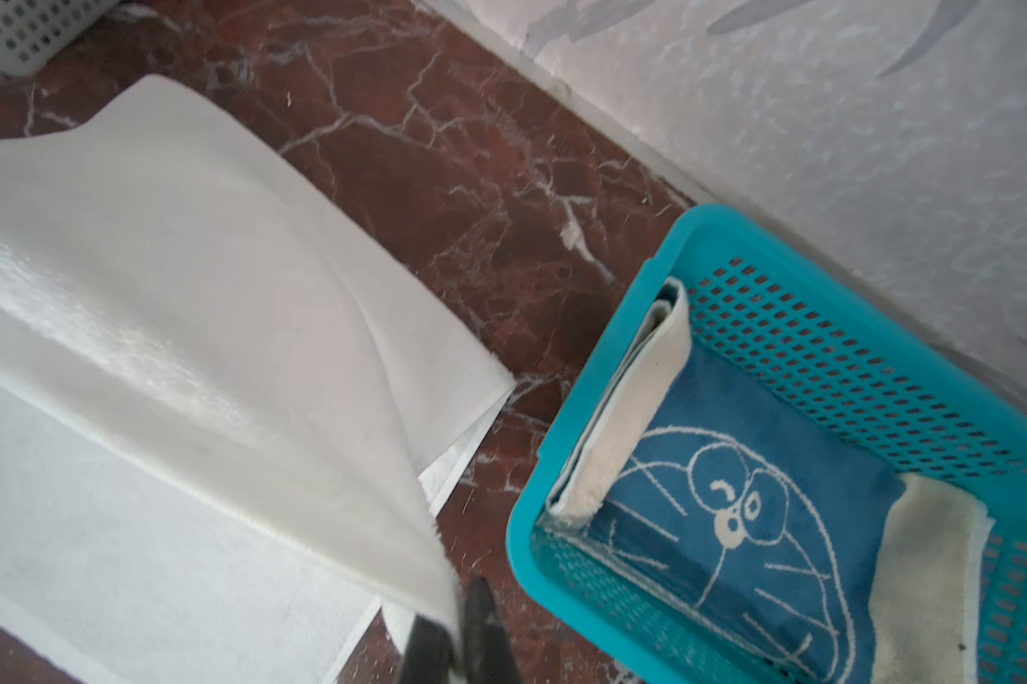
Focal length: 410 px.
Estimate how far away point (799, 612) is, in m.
0.313
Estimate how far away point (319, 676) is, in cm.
29.9
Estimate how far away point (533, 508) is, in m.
0.232
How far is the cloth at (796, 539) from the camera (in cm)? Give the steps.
Actual size ≈ 18.5 cm
Edge pixels: (732, 641), (857, 446)
Apparent size = sqrt((857 - 732)^2 + (641 - 446)^2) = 232 px
Distance = focal length * actual size / apparent size = 410 * 18.5 / 232 = 32.7 cm
